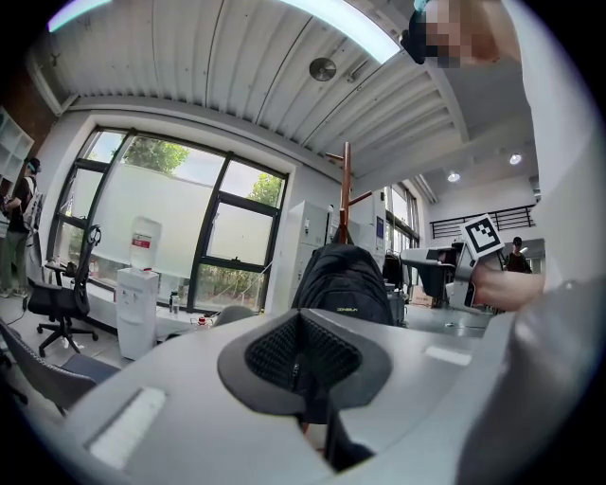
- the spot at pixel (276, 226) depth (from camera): 206 centimetres
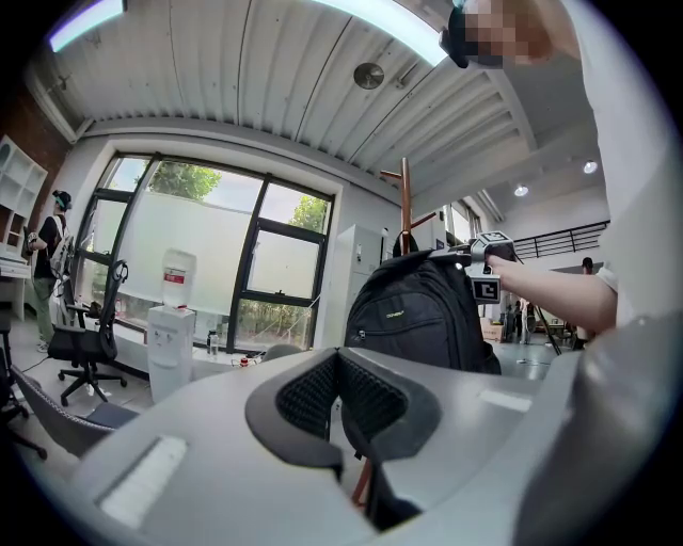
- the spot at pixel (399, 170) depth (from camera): 199 centimetres
